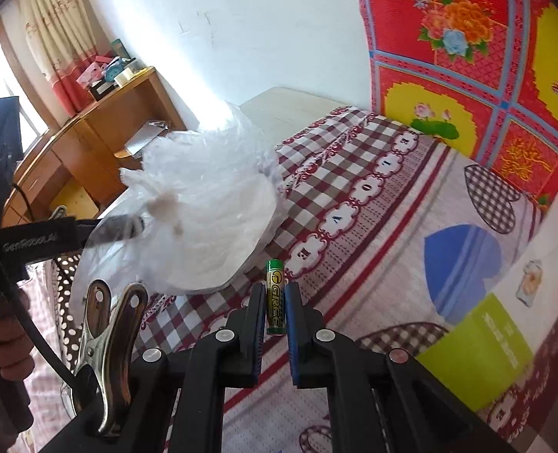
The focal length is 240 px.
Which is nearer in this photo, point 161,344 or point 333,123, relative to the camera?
point 161,344

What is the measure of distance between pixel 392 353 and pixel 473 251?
13.8cm

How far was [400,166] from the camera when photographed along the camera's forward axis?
193 millimetres

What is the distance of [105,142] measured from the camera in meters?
1.08

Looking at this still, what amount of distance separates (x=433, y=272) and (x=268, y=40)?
365 mm

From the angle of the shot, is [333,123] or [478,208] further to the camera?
[333,123]

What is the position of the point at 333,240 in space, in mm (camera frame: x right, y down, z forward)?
(39, 10, 167)

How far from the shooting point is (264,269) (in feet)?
0.53

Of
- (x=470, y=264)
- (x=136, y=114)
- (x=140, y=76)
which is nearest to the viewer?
(x=470, y=264)

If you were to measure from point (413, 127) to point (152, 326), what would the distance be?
0.32 metres

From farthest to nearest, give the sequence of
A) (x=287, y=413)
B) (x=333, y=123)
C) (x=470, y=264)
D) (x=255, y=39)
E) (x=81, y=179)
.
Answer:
1. (x=81, y=179)
2. (x=255, y=39)
3. (x=333, y=123)
4. (x=470, y=264)
5. (x=287, y=413)

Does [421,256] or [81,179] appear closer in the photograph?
[421,256]

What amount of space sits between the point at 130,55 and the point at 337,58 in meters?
1.38

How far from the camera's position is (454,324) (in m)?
0.12

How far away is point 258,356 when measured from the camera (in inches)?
2.79

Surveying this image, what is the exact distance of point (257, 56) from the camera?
12.75 inches

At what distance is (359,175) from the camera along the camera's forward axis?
0.20 metres

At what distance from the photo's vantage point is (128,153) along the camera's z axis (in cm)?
104.8

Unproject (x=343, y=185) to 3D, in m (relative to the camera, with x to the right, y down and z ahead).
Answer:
(0.054, -0.034, 0.191)

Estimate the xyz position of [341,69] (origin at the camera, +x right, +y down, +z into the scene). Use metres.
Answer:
(0.077, -0.193, 0.238)

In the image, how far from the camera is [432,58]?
0.14 metres

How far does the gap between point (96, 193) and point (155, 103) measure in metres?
0.87

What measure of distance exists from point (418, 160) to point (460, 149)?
0.207 feet
